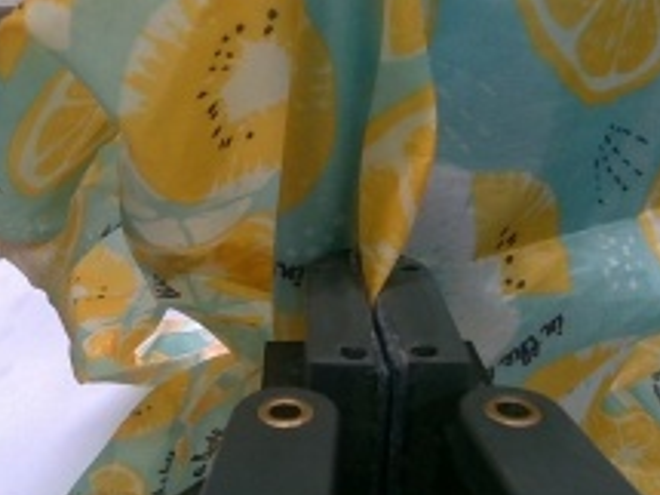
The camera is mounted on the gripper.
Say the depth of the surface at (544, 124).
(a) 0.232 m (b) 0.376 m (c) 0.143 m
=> c
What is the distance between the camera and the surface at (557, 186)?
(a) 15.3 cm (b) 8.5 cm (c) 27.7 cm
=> a
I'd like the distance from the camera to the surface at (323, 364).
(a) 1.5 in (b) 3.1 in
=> b
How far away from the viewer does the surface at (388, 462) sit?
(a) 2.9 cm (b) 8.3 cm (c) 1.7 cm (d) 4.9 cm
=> b
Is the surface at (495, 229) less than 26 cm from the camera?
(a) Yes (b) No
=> a
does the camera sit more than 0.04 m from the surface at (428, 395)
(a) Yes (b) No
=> a
